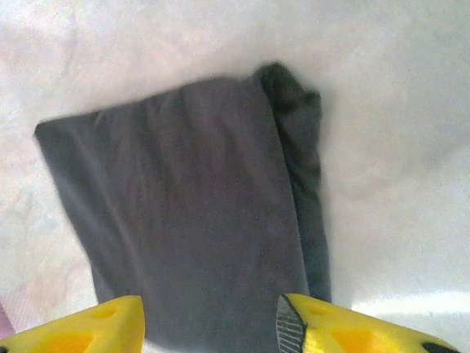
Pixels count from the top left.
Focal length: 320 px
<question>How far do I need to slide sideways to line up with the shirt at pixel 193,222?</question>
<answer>11 millimetres left.</answer>
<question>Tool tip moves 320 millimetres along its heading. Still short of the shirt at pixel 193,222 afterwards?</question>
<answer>No.</answer>
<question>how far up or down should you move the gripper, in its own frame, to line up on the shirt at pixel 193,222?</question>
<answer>50 millimetres down.</answer>
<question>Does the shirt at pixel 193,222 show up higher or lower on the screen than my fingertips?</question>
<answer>Higher.</answer>
